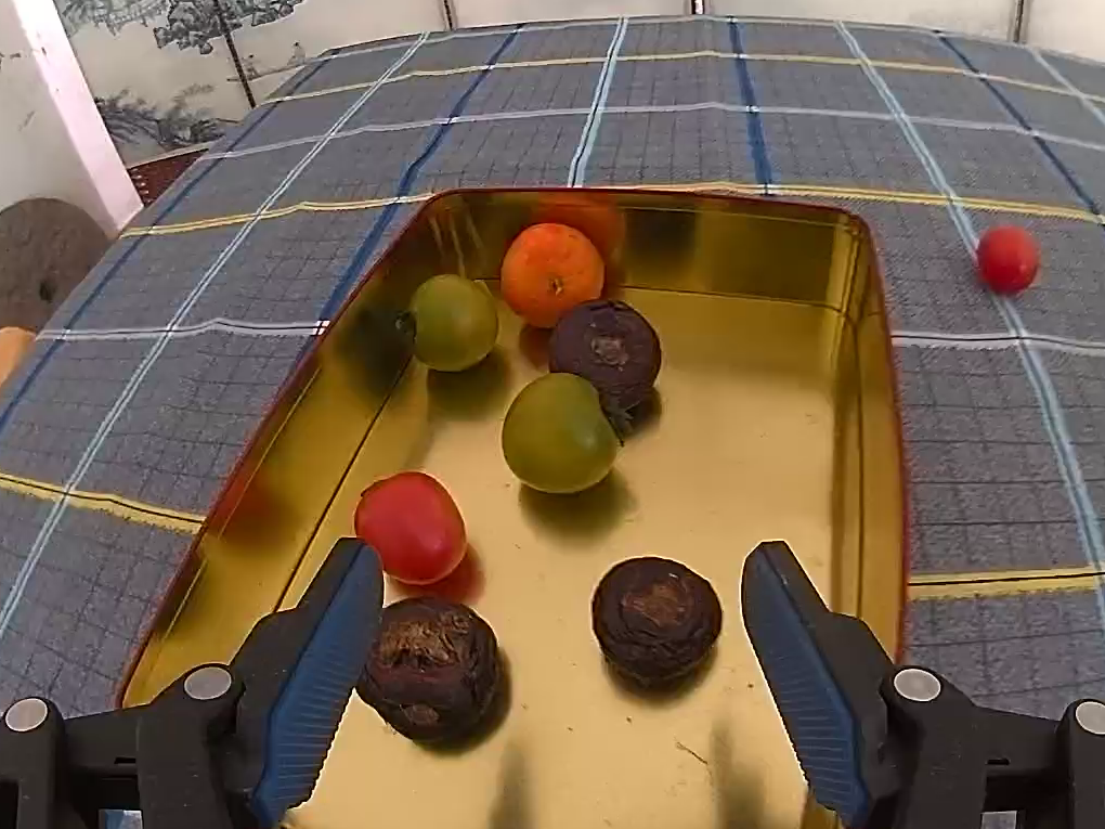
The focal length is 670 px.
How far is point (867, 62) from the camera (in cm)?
45.1
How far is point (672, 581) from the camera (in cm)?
16.6
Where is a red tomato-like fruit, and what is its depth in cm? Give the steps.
Location: (407, 514)
Edge pixels: (377, 482), (449, 574)
Apparent size = √((449 − 377)² + (574 − 482)²) = 117 px
Actual size ≈ 3.4 cm
Distance = focal length × actual size ÷ apparent size = 670 × 3.4 ÷ 117 = 19.5 cm
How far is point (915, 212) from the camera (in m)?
0.300
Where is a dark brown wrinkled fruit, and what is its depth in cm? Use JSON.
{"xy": [654, 612], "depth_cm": 15.8}
